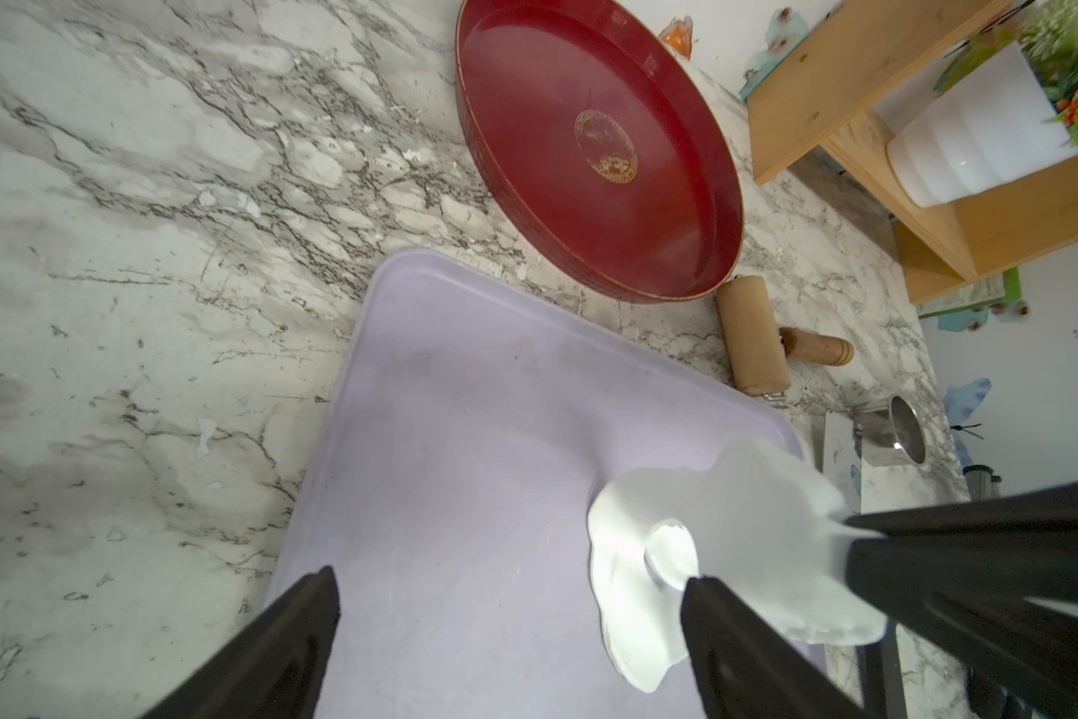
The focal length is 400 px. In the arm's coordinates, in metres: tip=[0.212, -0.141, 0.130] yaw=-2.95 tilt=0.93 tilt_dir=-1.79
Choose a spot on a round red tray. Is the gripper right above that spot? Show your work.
Round red tray: at (593, 136)
Where the gripper would land: (391, 561)
Gap right in the picture ≈ 0.142 m
Gap up in the picture ≈ 0.318 m
Picture right, in the arm's axes = (cos(yaw), sin(yaw)) = (cos(-2.95), sin(-2.95)) = (-0.982, -0.190)
Picture up, in the arm's axes = (-sin(yaw), cos(yaw)) = (0.190, -0.982)
Move = gap right × picture right + gap up × picture up = 0.142 × (-0.982, -0.190) + 0.318 × (0.190, -0.982) = (-0.079, -0.339) m
Goal = tip + move = (0.212, -0.141) + (-0.079, -0.339) = (0.133, -0.480) m
Distance to move = √((-0.079)² + (-0.339)²) = 0.348 m
Lined up (within 0.02 m)? 0.348 ≥ 0.02, so no
